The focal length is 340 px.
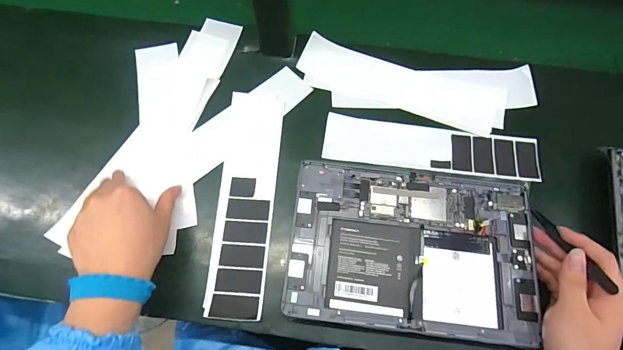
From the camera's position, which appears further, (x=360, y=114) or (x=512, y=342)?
(x=360, y=114)

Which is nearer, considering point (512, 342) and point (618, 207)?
point (512, 342)

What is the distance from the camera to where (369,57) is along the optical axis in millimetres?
470

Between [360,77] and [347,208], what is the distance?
19.4cm

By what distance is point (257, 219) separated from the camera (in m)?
0.39

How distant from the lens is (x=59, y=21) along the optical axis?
57.0 centimetres

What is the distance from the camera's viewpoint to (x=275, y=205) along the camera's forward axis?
39.9cm

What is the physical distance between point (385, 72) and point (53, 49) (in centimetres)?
52.8

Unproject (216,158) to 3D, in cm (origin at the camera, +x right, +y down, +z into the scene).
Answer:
(-11.8, -2.1, 42.0)

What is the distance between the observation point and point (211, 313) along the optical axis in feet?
1.15

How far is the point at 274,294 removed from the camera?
363mm

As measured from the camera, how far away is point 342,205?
0.38m

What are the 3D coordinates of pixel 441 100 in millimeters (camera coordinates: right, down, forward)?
(175, -101, 455)

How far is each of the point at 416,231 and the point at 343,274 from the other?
0.09 meters

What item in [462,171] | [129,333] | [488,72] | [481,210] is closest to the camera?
[129,333]

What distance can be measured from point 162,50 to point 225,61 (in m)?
0.09

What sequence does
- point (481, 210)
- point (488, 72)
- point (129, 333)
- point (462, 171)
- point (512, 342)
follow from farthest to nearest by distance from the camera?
point (488, 72), point (462, 171), point (481, 210), point (512, 342), point (129, 333)

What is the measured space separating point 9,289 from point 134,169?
18.1 cm

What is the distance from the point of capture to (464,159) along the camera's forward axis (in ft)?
1.39

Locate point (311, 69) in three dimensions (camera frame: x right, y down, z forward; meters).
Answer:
(0.000, -0.144, 0.460)

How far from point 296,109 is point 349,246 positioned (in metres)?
0.19

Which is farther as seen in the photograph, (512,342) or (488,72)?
(488,72)

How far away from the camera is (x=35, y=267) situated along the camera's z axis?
1.223 ft
